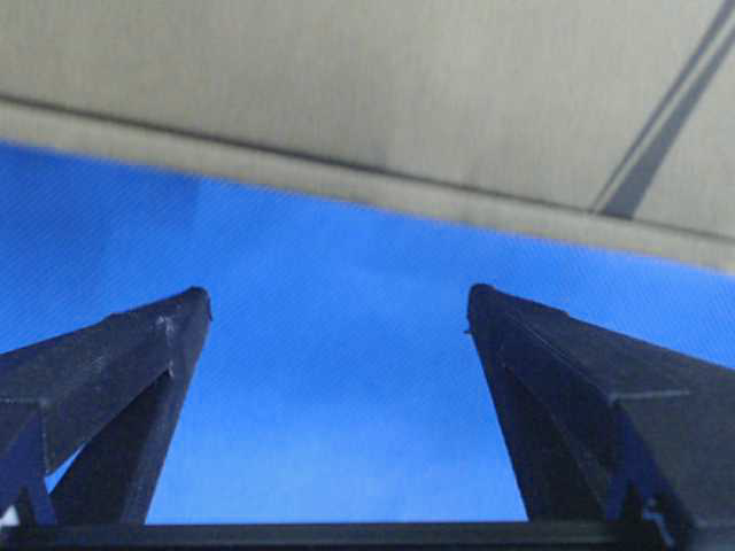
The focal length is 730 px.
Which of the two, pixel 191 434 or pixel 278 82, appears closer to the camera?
pixel 278 82

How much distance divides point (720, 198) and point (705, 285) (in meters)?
0.09

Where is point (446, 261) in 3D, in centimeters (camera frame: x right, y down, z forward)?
(2.4, -0.3, 19.3)

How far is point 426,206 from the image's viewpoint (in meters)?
0.12

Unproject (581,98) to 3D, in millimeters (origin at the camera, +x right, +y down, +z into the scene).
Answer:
(36, -27, 115)

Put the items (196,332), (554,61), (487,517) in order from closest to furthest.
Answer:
(554,61) → (196,332) → (487,517)

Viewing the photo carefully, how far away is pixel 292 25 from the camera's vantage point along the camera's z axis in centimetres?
11.2

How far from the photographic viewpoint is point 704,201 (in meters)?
0.12

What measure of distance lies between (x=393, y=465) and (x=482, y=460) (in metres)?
0.03

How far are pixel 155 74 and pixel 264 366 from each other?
10.0 cm

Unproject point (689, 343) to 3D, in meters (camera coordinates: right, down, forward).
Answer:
(0.092, 0.020, 0.200)

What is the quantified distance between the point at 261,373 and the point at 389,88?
0.10 metres

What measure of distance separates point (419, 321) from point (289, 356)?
36 mm

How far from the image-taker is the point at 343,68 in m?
0.11

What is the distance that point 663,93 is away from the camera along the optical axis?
115 mm

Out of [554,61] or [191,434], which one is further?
[191,434]

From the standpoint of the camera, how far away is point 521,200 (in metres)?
0.12

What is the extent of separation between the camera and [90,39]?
0.11 metres

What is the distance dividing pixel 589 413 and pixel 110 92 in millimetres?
86

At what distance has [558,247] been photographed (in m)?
0.19

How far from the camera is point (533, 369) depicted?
0.384 ft

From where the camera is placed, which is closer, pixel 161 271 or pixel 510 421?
pixel 510 421

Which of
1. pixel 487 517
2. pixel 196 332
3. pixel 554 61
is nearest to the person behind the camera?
pixel 554 61
